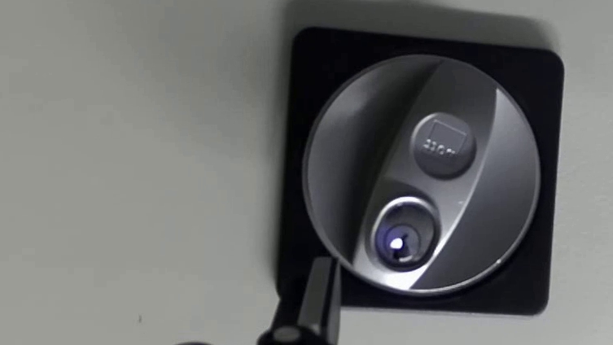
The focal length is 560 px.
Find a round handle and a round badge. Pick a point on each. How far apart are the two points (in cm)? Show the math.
Round handle: pixel (422, 175), depth ≈ 16.3 cm
Round badge: pixel (444, 145), depth ≈ 16.5 cm
Difference in the image plane ≈ 1.1 cm
Depth difference = 16.5 - 16.3 = 0.2 cm
Total distance = sqrt(difference in the image plane^2 + depth difference^2) = sqrt(1.1^2 + 0.2^2) = 1.1 cm
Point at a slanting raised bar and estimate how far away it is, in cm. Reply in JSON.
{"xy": [468, 99], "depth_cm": 16.9}
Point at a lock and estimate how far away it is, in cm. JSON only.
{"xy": [405, 233], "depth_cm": 16.3}
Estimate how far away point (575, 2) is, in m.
0.184
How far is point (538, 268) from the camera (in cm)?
17.9
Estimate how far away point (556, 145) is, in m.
0.180
